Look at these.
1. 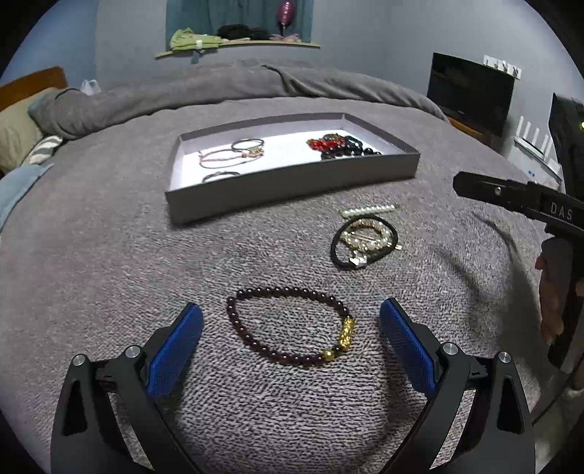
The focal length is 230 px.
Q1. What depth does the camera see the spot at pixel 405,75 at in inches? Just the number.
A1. 56.5

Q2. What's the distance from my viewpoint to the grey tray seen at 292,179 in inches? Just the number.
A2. 7.8

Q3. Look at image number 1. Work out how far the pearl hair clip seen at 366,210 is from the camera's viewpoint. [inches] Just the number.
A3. 7.6

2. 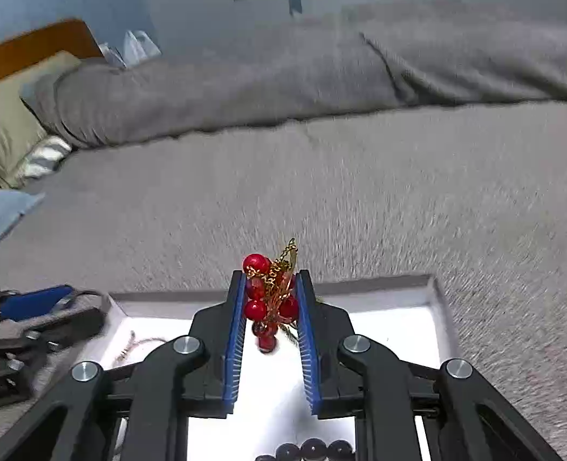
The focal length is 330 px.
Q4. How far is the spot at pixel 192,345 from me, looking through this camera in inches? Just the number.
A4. 3.1

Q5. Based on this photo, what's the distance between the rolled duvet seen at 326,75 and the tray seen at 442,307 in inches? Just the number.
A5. 19.1

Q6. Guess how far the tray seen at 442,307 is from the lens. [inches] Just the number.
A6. 7.5

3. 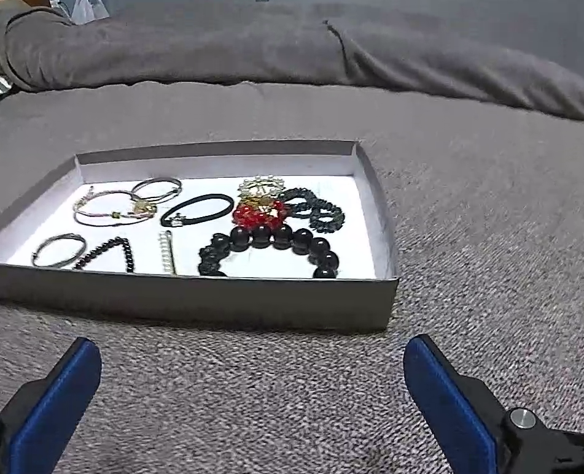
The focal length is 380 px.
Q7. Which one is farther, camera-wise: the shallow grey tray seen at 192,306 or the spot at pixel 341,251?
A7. spot at pixel 341,251

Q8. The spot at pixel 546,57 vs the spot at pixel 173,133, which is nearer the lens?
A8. spot at pixel 173,133

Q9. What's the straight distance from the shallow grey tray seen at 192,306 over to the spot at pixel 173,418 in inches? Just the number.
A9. 2.5

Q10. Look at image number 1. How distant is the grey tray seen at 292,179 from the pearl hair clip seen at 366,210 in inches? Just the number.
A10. 2.9

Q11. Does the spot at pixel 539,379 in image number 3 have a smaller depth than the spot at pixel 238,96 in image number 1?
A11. Yes

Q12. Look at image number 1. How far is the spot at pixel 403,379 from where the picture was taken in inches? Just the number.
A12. 3.5

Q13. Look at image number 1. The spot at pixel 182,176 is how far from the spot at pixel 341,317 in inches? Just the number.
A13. 9.7

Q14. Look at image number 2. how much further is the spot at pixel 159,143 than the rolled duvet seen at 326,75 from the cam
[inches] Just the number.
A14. 6.0

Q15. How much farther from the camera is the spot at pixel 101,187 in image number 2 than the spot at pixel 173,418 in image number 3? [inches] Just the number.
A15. 17.8

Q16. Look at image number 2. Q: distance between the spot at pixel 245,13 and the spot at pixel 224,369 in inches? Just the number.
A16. 88.6

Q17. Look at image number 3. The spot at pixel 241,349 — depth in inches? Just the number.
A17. 7.3

